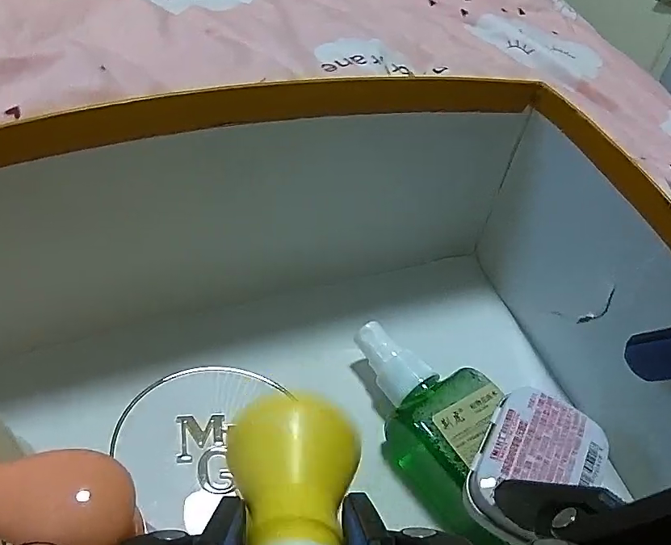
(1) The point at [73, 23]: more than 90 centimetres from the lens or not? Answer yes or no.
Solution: No
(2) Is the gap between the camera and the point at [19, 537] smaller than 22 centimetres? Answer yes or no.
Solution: Yes
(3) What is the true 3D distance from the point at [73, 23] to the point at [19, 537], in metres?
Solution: Estimated: 0.457 metres.
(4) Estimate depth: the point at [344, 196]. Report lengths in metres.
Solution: Maybe 0.260 metres.
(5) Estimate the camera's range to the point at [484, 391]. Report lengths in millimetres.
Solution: The depth is 232 millimetres.
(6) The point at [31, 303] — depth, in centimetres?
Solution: Maybe 21.8 centimetres.
